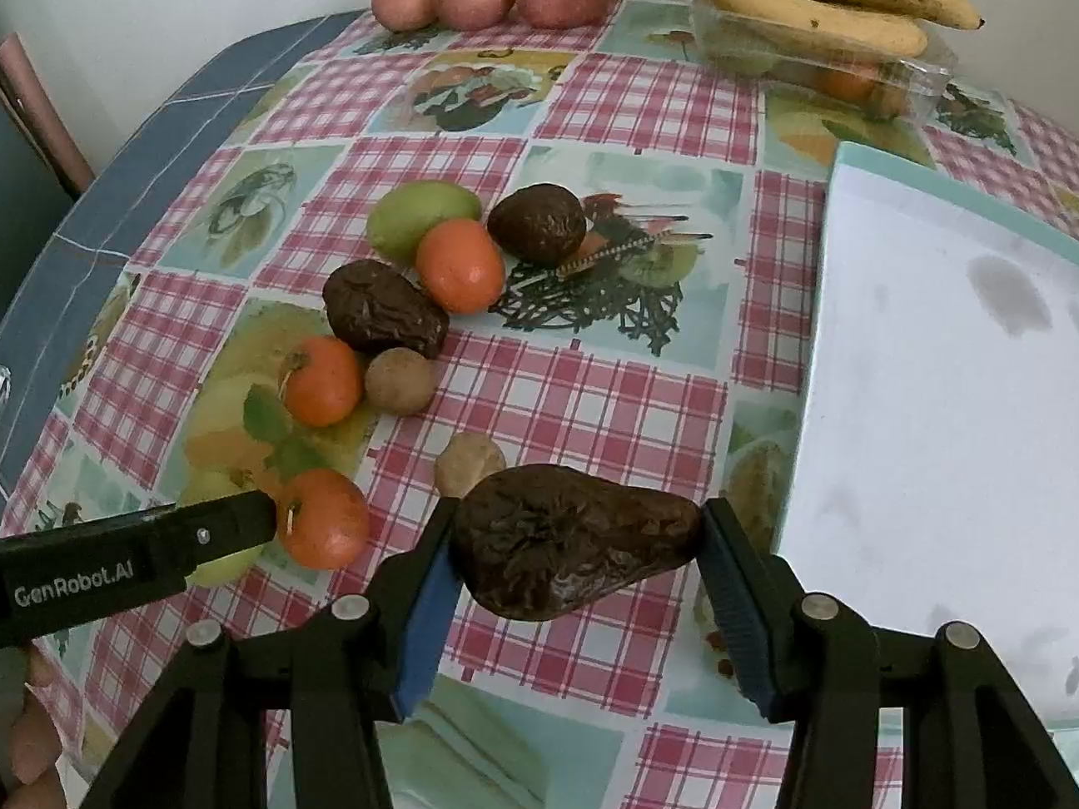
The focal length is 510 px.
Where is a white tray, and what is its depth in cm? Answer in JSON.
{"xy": [1008, 459], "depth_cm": 15.4}
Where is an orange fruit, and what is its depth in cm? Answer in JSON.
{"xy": [458, 263], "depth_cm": 18.7}
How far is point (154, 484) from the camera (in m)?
0.184
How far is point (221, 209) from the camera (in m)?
0.276
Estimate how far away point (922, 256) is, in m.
0.199
